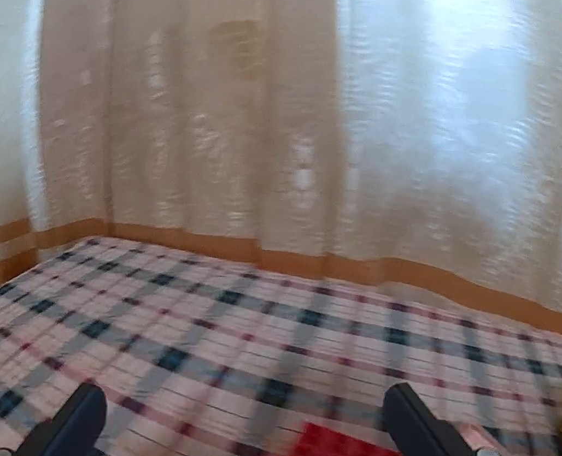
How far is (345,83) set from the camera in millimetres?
301

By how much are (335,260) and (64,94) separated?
423mm

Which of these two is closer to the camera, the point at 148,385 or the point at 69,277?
the point at 148,385

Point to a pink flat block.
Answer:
(475, 436)

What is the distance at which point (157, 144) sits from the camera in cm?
39.0

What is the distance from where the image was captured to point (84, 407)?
0.073 metres

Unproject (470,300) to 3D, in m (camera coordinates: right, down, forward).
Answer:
(0.228, 0.074, 0.347)

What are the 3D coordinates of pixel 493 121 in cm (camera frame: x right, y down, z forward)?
(22.6, -12.4, 29.3)

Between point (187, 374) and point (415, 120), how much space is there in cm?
32.2

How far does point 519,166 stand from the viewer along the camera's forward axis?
283mm

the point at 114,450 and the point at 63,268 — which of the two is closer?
the point at 114,450

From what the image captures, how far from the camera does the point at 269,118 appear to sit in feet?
1.119

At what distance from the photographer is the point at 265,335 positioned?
0.897 ft

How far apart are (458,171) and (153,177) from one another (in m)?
0.366

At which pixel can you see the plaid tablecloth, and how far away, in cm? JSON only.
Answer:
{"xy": [198, 332], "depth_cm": 26.8}

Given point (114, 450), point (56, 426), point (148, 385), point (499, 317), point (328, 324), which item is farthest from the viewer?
point (499, 317)

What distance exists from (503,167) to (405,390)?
30.8 cm

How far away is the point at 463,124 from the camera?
0.318 meters

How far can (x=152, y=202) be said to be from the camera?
1.382 ft
